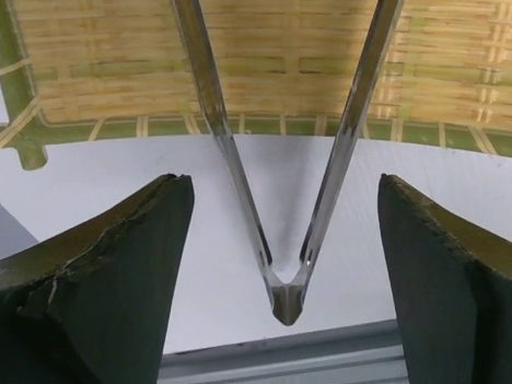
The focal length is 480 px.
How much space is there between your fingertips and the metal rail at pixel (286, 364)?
about 225 mm
